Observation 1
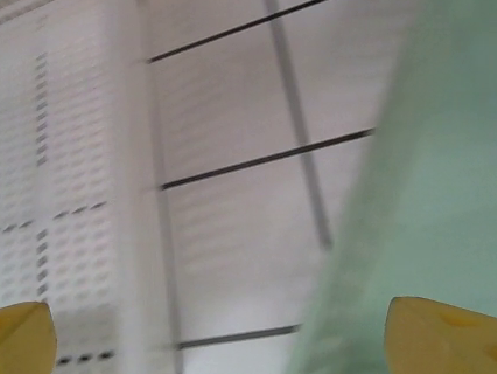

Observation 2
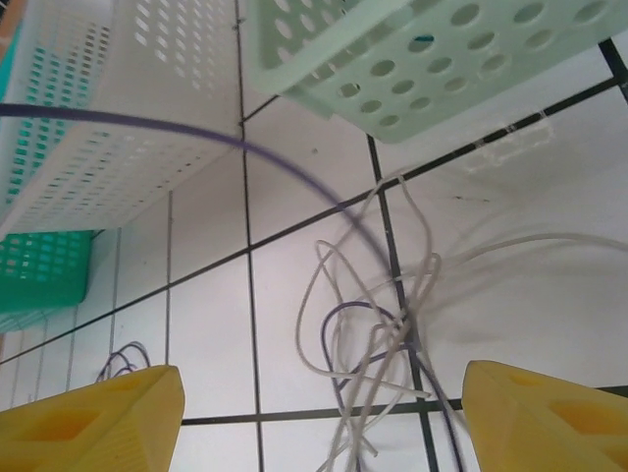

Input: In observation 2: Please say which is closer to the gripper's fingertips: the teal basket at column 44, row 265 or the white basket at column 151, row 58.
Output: white basket
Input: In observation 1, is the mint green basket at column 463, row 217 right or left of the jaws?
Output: right
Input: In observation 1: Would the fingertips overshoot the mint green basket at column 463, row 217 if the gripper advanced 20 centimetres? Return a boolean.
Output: true
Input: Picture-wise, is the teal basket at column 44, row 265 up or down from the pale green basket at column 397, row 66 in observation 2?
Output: down
